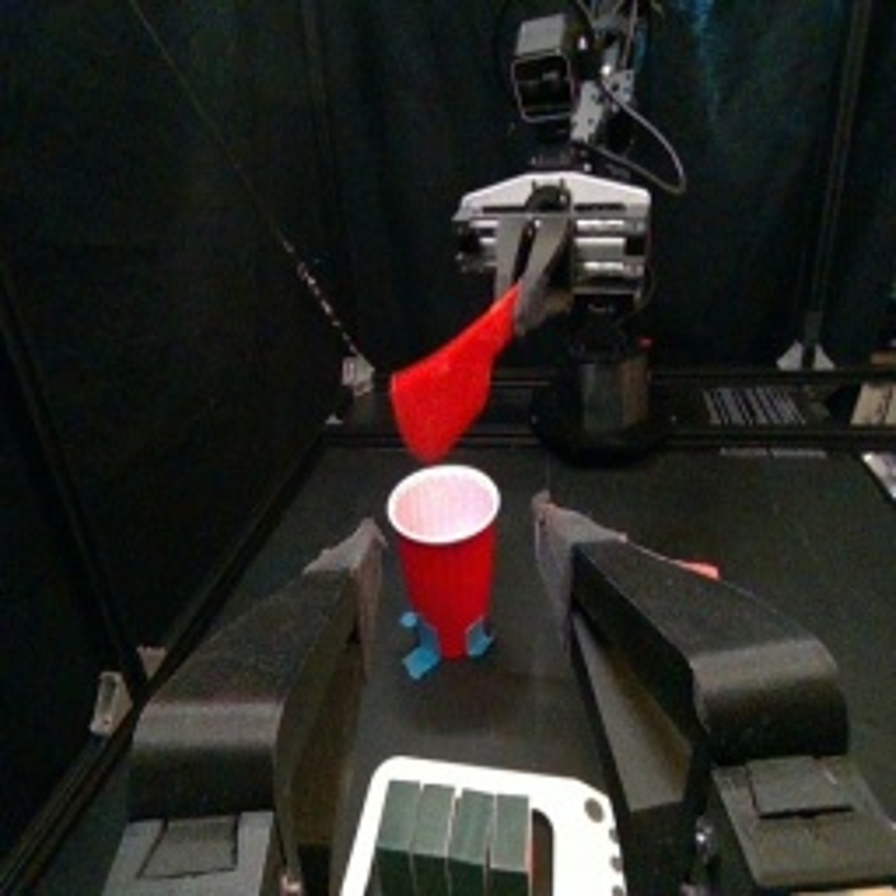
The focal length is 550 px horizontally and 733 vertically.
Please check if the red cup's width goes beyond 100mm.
No

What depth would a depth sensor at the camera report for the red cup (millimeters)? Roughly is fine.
537

